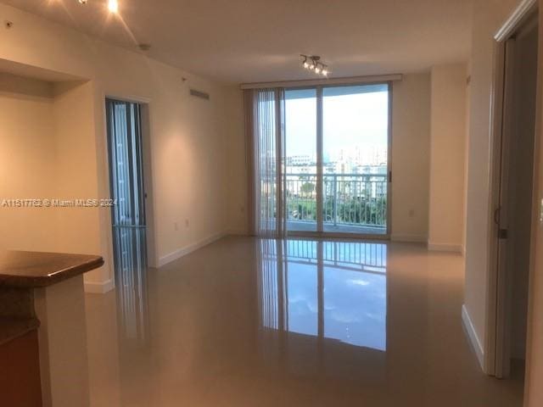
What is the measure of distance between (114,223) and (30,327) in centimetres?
710

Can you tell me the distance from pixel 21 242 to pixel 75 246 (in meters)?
0.48

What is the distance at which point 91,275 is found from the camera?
4.29m

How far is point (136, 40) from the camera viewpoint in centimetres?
429

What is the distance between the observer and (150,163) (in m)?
5.14

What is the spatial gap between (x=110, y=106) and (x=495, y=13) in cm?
653

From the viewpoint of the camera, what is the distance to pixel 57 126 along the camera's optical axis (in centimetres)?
420

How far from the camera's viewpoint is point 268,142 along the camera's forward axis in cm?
699

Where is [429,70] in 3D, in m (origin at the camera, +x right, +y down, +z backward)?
(2.19, -1.84, -6.11)

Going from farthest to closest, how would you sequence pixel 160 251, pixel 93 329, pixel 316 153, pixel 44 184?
1. pixel 316 153
2. pixel 160 251
3. pixel 44 184
4. pixel 93 329

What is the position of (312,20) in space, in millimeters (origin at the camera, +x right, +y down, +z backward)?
(356, -1580, -3812)

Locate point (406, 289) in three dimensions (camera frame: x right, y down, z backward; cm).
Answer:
(131, 83, -427)

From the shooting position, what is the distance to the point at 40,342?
1344mm

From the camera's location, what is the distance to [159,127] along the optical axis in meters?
5.27

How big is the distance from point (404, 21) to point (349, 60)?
152 cm

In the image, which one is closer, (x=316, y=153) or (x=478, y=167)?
(x=478, y=167)

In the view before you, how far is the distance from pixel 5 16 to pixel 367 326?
11.7 feet

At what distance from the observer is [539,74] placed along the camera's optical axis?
1646 millimetres

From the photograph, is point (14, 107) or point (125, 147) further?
point (125, 147)

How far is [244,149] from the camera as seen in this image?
283 inches

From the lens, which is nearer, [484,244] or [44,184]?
[484,244]

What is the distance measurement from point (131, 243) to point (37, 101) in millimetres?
3167

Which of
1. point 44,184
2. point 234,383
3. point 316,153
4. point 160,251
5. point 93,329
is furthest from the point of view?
point 316,153
